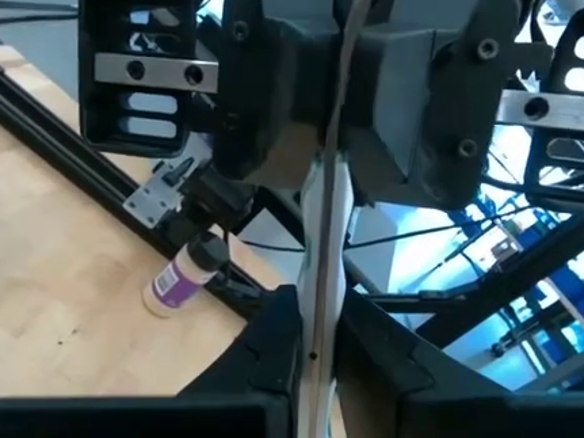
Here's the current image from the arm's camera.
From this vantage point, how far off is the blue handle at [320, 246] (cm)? The blue handle at [320, 246] sits about 8.7 cm away.
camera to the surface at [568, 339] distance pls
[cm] The surface at [568, 339] sits about 366.0 cm away.
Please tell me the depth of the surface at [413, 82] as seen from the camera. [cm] Maybe 8.7 cm.
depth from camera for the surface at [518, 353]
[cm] Roughly 389.9 cm from the viewpoint.
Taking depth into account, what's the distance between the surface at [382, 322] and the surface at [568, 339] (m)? The distance is about 4.323 m.
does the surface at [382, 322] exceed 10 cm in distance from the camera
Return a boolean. False
